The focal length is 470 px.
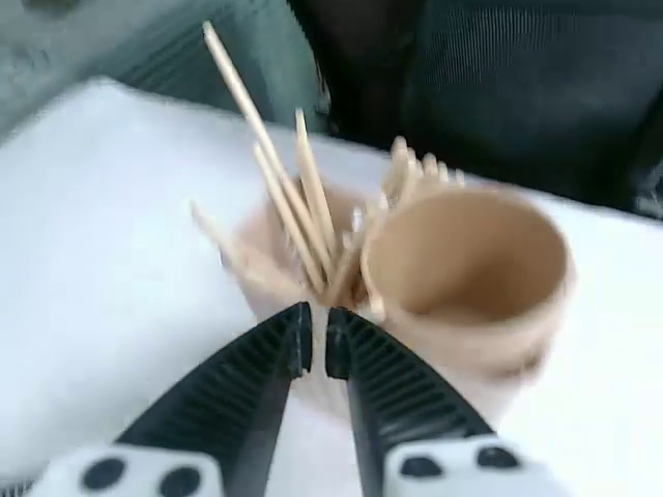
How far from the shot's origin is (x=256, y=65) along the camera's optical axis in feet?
3.503

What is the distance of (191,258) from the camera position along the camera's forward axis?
42.0cm

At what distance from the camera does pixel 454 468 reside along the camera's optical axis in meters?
0.074

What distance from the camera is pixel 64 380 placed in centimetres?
35.6

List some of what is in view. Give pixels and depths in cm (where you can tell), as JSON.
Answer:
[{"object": "cup", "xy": [466, 268]}, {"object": "chopsticks", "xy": [294, 198], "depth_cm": 25.6}]

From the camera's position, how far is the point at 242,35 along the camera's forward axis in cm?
100.6

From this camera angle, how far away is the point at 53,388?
0.353 m

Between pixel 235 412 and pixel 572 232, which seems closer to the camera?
pixel 235 412

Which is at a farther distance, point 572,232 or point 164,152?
point 164,152

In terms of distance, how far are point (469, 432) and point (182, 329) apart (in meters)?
0.328

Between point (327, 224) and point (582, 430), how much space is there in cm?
21.1

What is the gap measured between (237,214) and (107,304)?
13.7 centimetres

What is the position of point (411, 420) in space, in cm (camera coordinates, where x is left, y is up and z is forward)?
(-1.3, -3.2, 8.8)

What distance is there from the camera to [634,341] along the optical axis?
0.331 meters

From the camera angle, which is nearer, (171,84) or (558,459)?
(558,459)

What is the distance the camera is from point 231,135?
52.8 cm

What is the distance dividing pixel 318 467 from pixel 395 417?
24.1 cm

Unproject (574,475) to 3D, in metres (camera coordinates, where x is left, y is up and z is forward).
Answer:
(-0.141, -0.138, 0.285)
